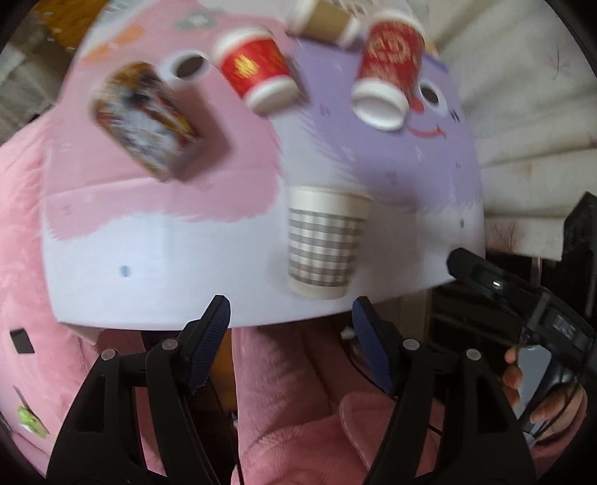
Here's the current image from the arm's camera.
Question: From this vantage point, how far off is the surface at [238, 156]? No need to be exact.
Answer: 0.24 m

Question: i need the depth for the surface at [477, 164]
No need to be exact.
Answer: 0.33 m

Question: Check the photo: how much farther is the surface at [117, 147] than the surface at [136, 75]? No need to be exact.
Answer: 0.08 m

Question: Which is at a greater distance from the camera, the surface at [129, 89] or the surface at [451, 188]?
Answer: the surface at [451, 188]

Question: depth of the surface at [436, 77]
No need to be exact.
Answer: 0.32 m

